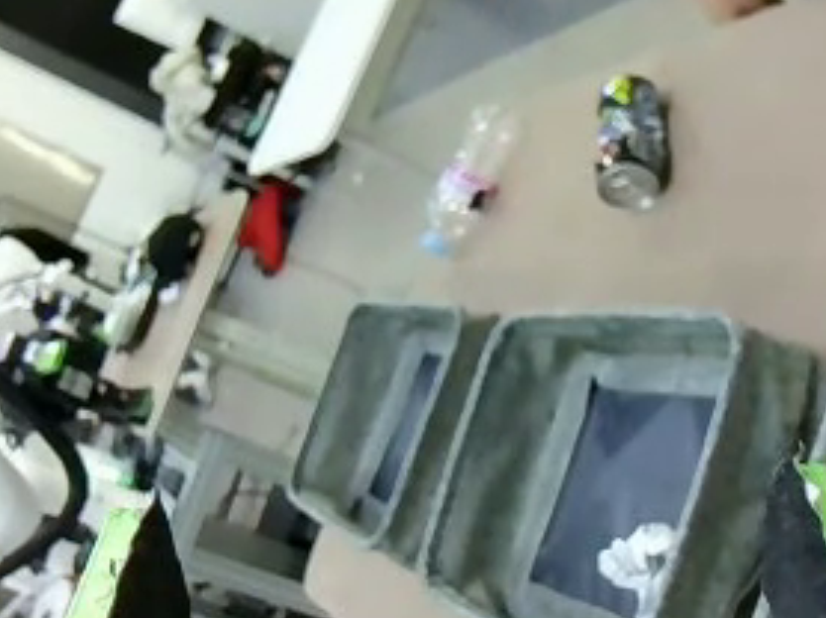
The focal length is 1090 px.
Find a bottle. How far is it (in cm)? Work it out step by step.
Location: (473, 176)
Opposite edges: (433, 251), (505, 111)
Span in the image = √((505 - 433)² + (251 - 111)²) = 157 px
Actual span ≈ 17.1 cm
Depth = focal length · actual span / span in the image = 1090 · 17.1 / 157 = 118.7 cm
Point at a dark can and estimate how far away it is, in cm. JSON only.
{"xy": [631, 153], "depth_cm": 85.6}
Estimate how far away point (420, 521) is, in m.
0.863
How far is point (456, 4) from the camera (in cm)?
454.0
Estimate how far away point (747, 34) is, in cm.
84.7
